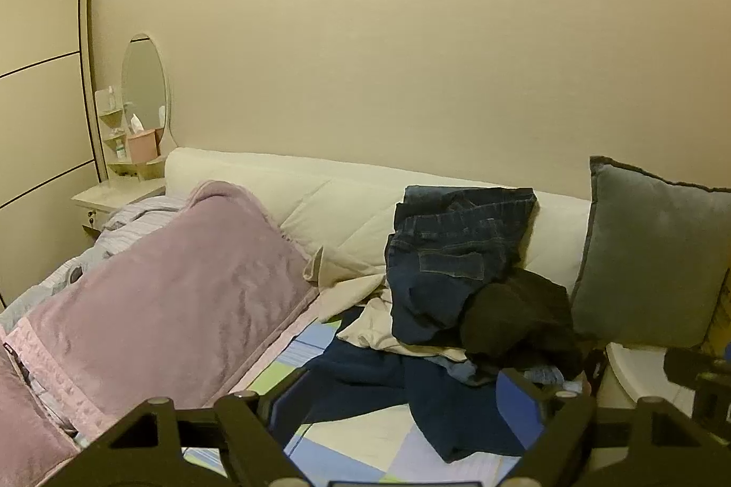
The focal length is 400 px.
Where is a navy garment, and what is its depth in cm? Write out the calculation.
Position in the image: (453, 243)
Opposite edges: (387, 264), (509, 267)
Apparent span = √((509 − 387)² + (267 − 264)²) = 122 px
Physical span ≈ 24.5 cm
Depth = focal length × physical span / apparent span = 400 × 24.5 / 122 = 80.3 cm
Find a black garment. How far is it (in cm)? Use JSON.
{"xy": [518, 322], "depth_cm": 65.7}
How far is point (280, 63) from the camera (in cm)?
101.8
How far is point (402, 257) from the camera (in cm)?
79.8
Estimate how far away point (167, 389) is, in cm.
64.6
